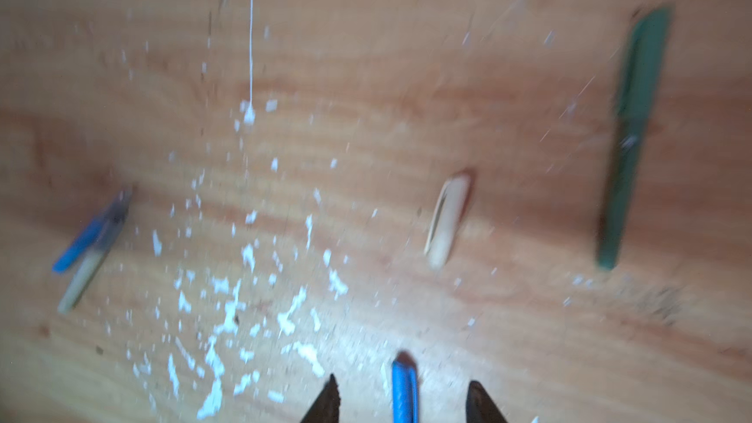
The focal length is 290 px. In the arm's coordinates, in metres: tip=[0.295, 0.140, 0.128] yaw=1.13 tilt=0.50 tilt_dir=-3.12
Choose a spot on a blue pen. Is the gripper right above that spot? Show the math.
Blue pen: at (405, 383)
Spot straight below the gripper: (438, 304)
Gap right in the image ≈ -0.023 m
Gap up in the image ≈ -0.050 m
Image right, in the arm's axes = (cos(yaw), sin(yaw)) = (cos(1.13), sin(1.13)) = (0.427, 0.904)
Image up, in the arm's axes = (-sin(yaw), cos(yaw)) = (-0.904, 0.427)
Move = gap right * image right + gap up * image up = -0.023 * (0.427, 0.904) + (-0.050) * (-0.904, 0.427) = (0.035, -0.042) m
New position = tip + move = (0.295, 0.140) + (0.035, -0.042) = (0.330, 0.098) m
Distance to move = sqrt(0.035^2 + (-0.042)^2) = 0.055 m
Lined up (within 0.02 m)? 0.055 >= 0.02, so no
